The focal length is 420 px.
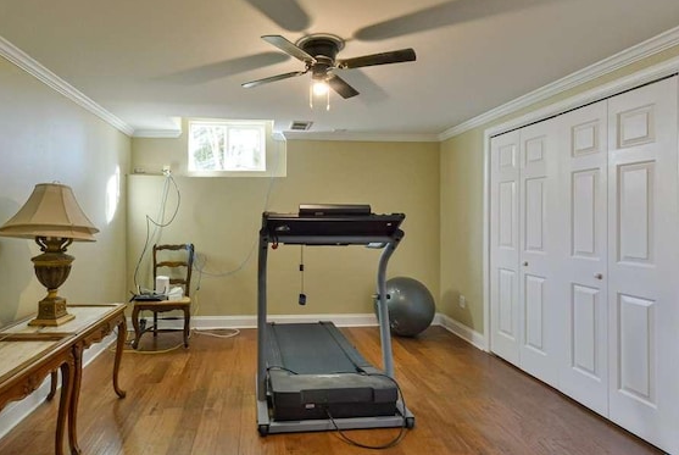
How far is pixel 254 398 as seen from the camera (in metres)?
2.93

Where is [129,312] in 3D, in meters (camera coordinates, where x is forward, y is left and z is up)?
(4.60, 2.32, -0.94)

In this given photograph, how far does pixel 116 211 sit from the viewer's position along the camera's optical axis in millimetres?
4310

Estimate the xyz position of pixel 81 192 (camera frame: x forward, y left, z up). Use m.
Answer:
(3.41, 2.11, 0.29)

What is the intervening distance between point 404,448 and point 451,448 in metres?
0.26

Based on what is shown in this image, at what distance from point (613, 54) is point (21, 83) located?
363cm

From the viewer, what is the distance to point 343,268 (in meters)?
5.04

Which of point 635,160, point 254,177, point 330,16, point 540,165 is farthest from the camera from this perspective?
point 254,177

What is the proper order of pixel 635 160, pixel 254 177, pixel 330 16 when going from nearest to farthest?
pixel 330 16 → pixel 635 160 → pixel 254 177

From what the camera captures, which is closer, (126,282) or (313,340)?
(313,340)

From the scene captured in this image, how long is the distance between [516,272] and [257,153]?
10.1ft

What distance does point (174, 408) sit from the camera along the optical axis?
108 inches

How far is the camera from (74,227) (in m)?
2.28

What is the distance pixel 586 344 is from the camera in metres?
2.86

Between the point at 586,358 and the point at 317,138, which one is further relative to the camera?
the point at 317,138

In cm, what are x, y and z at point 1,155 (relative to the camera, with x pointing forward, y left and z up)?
(238, 193, 41)

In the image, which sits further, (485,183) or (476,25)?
(485,183)

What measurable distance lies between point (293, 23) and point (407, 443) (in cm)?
234

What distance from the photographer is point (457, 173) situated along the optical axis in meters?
4.76

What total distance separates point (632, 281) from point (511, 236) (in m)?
1.25

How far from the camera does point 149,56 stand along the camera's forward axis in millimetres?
2615

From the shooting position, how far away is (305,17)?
2136mm

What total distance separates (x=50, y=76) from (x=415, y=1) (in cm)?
248
